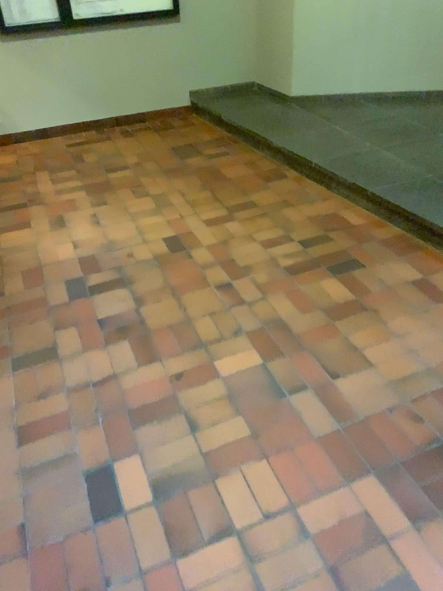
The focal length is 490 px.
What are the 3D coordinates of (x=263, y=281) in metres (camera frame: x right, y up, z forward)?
(0.22, 0.04, 2.57)

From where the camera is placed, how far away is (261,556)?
1456 mm

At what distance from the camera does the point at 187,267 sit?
8.88ft

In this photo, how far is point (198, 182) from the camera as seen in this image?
360 cm

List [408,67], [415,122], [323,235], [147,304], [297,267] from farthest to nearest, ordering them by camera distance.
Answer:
[408,67] > [415,122] > [323,235] > [297,267] > [147,304]

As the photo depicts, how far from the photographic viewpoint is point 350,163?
338cm

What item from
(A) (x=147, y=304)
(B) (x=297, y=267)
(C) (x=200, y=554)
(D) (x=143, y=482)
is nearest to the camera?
(C) (x=200, y=554)

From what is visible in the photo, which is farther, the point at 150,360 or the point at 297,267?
the point at 297,267

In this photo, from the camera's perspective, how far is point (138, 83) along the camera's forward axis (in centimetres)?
453

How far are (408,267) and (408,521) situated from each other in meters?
1.42

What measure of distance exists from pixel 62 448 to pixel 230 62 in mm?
4188

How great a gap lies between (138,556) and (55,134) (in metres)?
3.97

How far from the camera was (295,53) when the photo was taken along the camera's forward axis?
14.0ft

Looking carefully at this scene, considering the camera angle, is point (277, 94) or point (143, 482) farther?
point (277, 94)

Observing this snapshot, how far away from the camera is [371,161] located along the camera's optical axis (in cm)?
338

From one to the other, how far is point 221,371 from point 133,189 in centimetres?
194

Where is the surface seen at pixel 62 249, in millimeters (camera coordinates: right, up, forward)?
(-947, 238, 2934)

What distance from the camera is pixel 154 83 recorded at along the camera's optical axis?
181 inches

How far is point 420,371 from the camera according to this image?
2.00 metres

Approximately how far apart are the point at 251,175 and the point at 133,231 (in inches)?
42.5

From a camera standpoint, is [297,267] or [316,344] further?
[297,267]

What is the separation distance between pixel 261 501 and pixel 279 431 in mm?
282

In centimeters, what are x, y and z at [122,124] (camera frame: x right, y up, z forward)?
(-93, 156, 464)
